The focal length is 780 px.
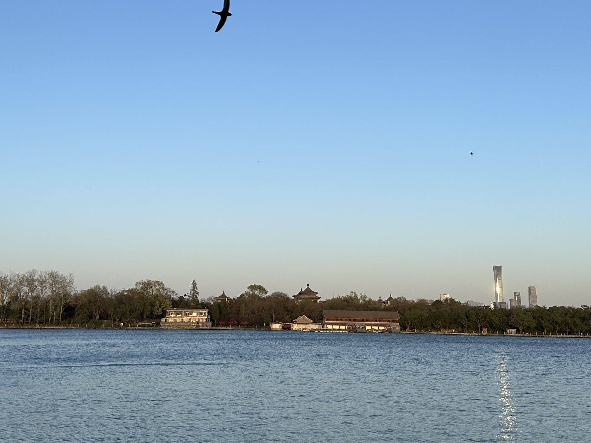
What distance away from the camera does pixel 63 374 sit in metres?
59.4

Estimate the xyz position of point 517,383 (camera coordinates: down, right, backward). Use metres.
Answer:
(11.61, 16.05, -58.84)

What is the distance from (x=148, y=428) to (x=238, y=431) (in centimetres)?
346

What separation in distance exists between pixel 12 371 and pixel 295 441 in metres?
39.4

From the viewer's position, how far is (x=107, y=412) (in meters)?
35.9

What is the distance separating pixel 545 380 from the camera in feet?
207

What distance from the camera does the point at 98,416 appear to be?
34.3 meters

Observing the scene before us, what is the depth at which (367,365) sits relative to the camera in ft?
261

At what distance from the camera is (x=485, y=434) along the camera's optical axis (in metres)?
31.3

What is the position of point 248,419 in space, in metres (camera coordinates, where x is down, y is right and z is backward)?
(8.44, -2.09, -34.70)

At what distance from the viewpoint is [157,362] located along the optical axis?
3004 inches

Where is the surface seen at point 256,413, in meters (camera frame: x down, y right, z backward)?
(8.70, -1.82, -36.81)

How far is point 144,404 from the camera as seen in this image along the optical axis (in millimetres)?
39570

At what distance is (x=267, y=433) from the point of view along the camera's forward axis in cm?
3037
